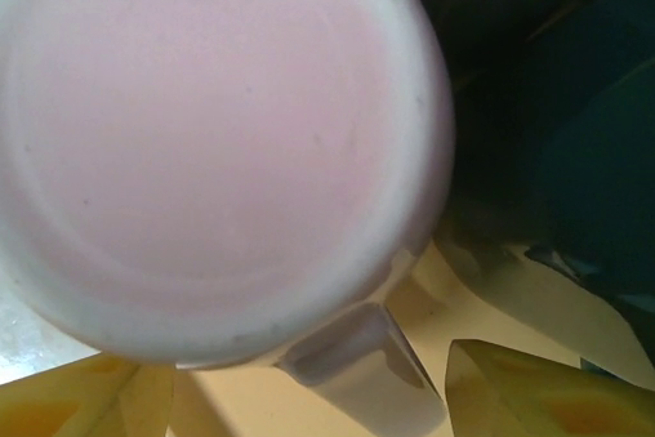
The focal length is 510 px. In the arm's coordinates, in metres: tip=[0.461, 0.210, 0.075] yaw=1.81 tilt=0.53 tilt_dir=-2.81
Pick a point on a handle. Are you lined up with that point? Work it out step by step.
Handle: pixel (360, 364)
Where the gripper would land: (310, 364)
Error right in the picture ≈ 0.008 m
Error up in the picture ≈ 0.007 m
Picture right, in the arm's axes = (cos(yaw), sin(yaw)) = (cos(1.81), sin(1.81)) = (-0.237, 0.972)
Picture up, in the arm's axes = (-sin(yaw), cos(yaw)) = (-0.972, -0.237)
Move = error right × picture right + error up × picture up = 0.008 × (-0.237, 0.972) + 0.007 × (-0.972, -0.237) = (-0.009, 0.006) m
New position = tip + move = (0.461, 0.210) + (-0.009, 0.006) = (0.452, 0.216) m
Length of the move = √((-0.009)² + 0.006²) = 0.011 m
Lined up (within 0.02 m)? 0.011 < 0.02, so yes
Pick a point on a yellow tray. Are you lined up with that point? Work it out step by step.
Yellow tray: pixel (243, 422)
Where the gripper would land: (310, 364)
Error right in the picture ≈ -0.023 m
Error up in the picture ≈ -0.035 m
Picture right, in the arm's axes = (cos(yaw), sin(yaw)) = (cos(1.81), sin(1.81)) = (-0.237, 0.972)
Picture up, in the arm's axes = (-sin(yaw), cos(yaw)) = (-0.972, -0.237)
Move = error right × picture right + error up × picture up = -0.023 × (-0.237, 0.972) + (-0.035) × (-0.972, -0.237) = (0.039, -0.014) m
New position = tip + move = (0.461, 0.210) + (0.039, -0.014) = (0.500, 0.196) m
Length of the move = √(0.039² + (-0.014)²) = 0.041 m
Lined up (within 0.02 m)? 0.041 ≥ 0.02, so no
